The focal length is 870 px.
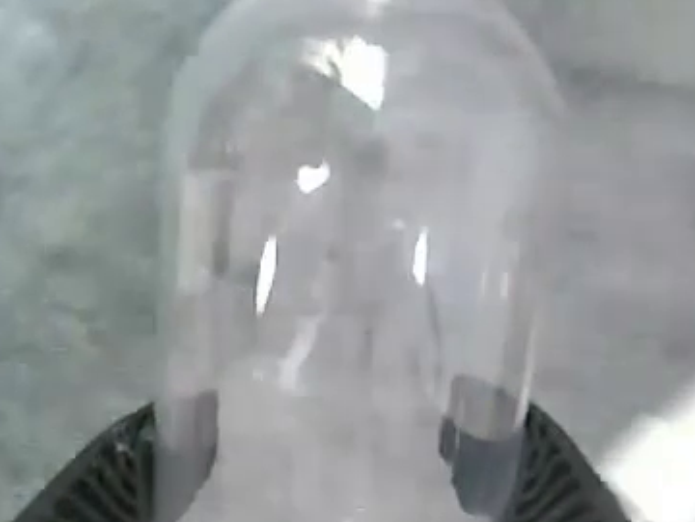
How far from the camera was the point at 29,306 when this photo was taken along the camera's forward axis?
178 millimetres

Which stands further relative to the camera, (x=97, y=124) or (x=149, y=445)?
(x=97, y=124)

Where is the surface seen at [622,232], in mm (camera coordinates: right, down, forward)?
(56, -6, 176)

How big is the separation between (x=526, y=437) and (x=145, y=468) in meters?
0.05

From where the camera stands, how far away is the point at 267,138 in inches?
5.91

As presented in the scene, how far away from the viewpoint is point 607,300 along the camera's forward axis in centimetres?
17.9

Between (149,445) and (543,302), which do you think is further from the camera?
(543,302)

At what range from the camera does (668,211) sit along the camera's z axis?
0.574 ft

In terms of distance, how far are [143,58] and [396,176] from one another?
0.05 meters

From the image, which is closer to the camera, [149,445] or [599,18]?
[149,445]

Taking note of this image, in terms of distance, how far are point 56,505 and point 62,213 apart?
3.26 inches

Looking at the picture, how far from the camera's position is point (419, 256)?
0.15 m

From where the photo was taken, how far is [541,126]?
16.4cm

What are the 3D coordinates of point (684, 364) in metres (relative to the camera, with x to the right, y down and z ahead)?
(0.071, 0.022, 0.183)

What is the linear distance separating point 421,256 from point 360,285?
12mm

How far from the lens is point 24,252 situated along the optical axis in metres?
0.17

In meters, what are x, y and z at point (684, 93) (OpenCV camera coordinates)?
(0.066, -0.033, 0.169)

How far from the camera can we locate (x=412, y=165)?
0.15 meters

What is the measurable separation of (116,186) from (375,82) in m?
0.06

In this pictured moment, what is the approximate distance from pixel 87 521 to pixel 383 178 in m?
0.07

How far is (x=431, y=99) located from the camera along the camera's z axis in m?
0.15
